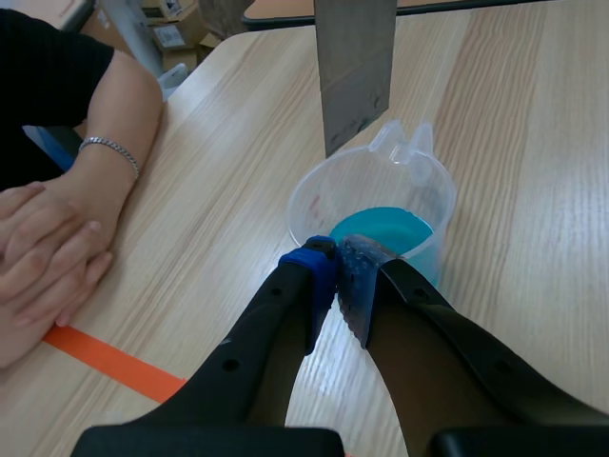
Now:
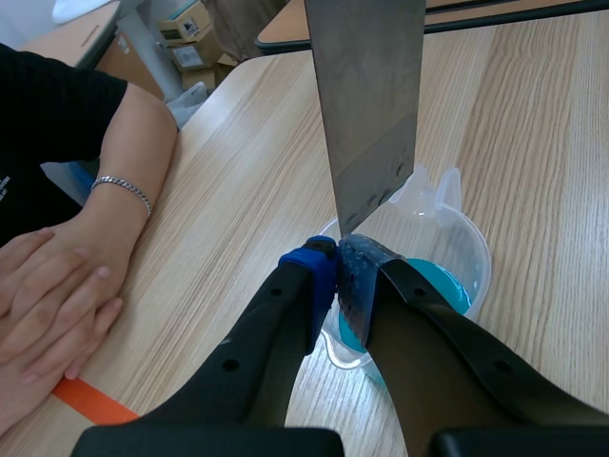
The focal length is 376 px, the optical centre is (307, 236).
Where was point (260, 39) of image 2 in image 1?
[246, 15]
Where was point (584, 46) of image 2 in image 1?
[549, 30]
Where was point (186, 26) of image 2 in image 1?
[169, 4]
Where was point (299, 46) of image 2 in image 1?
[285, 22]
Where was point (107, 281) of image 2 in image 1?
[97, 235]
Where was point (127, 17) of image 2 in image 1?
out of view
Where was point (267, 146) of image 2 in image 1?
[254, 115]
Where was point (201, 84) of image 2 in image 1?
[182, 65]
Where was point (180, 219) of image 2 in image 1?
[168, 181]
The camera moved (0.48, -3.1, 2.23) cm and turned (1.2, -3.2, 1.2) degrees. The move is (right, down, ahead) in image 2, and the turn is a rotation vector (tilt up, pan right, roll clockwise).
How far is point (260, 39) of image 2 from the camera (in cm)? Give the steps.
Same point in image 1: (246, 15)
Lens distortion: small
Without the rotation = (246, 15) rotated by (-1.2, 3.2, -1.2) degrees = (264, 28)
Parallax in y = 28 − 39 = -11 px
Pixels from centre = 28 − 236 = -208 px
Depth = (focal length × move down − pixels from centre × move ahead) ÷ parallax = (376 × (-3.1) − (-208) × 2.23) ÷ (-11) = (-1165.6 − (-463.84)) ÷ (-11) = -701.76 ÷ (-11) = 63.8 cm
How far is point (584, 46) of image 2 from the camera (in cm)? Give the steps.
Same point in image 1: (549, 30)
Lens distortion: small
Without the rotation = (549, 30) rotated by (-1.2, 3.2, -1.2) degrees = (572, 27)
Parallax in y = 27 − 46 = -19 px
Pixels from centre = 27 − 236 = -209 px
Depth = (focal length × move down − pixels from centre × move ahead) ÷ parallax = (376 × (-3.1) − (-209) × 2.23) ÷ (-19) = (-1165.6 − (-466.07)) ÷ (-19) = -699.53 ÷ (-19) = 36.8 cm
